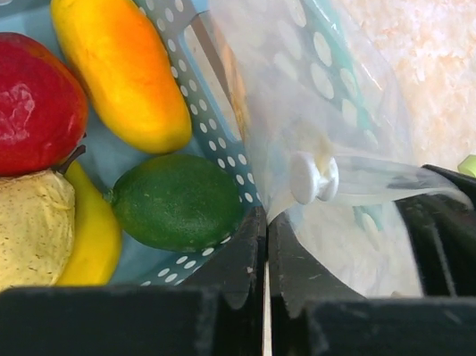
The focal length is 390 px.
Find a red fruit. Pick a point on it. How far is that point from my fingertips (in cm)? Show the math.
Where the fingertips would meet: at (266, 220), depth ≈ 14.9 cm
Red fruit: at (0, 98), depth ≈ 17.8 cm
Forward = object depth − fingertip depth = 17.8 − 14.9 = 2.9 cm
Right of the fingertips ≈ -12.4 cm
Down from the fingertips ≈ -5.3 cm
Total distance = √(forward² + right² + down²) = √(2.9² + (-12.4)² + (-5.3)²) = 13.8 cm
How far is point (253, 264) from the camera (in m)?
0.091
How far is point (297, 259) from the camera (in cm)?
9.5
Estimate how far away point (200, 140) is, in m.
0.295
